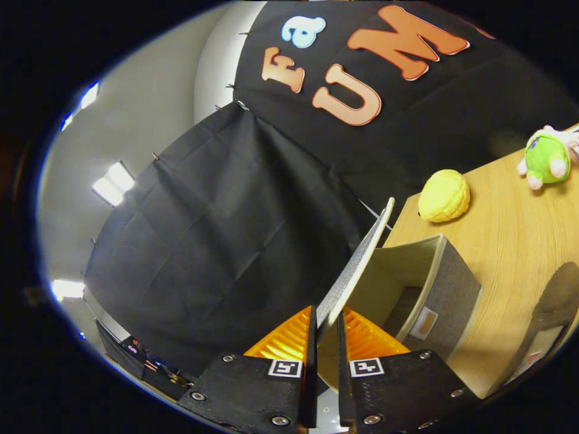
depth from camera for the surface at (224,247)
Round it. Say it as you would aloud.
Ninety-one centimetres.
Compare the depth of the surface at (272,240) and the yellow plush toy seen at (444,196); which is closer to the camera?
The yellow plush toy seen at (444,196).
How far is the yellow plush toy seen at (444,196) away from the storage box seen at (439,283)? Round it. Say it as you would aloud.
Thirty-four centimetres.
is the storage box seen at (439,283) nearer to camera compared to the surface at (454,222)
Yes.
Check whether the distance from the camera to the surface at (491,181) exceeds 24 centimetres.
Yes.
Roughly how far is the surface at (442,346) from the surface at (272,240) in the actual scene? Round it. Say it as you would aloud.
Eighty-five centimetres.
